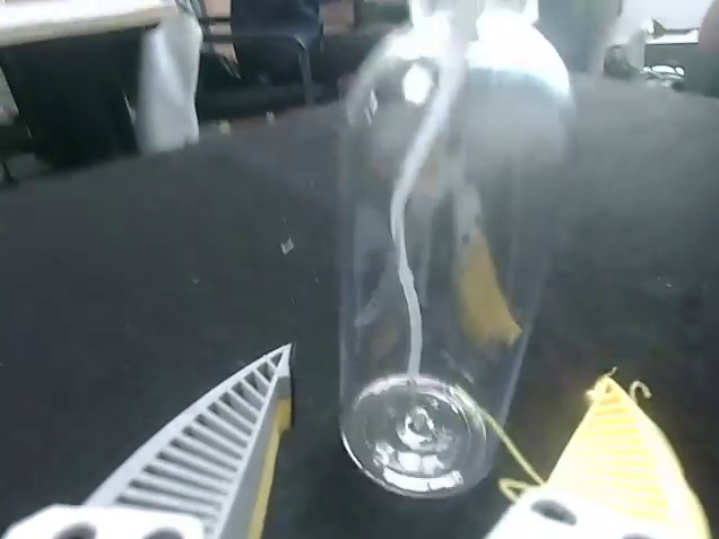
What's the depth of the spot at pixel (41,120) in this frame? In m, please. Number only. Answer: 1.156
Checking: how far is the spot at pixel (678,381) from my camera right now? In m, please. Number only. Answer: 0.157
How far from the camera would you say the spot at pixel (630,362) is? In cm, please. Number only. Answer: 16.3
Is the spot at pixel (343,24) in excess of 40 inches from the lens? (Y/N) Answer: Y
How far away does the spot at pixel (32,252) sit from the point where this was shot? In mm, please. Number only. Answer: 226
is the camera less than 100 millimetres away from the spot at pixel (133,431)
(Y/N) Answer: N
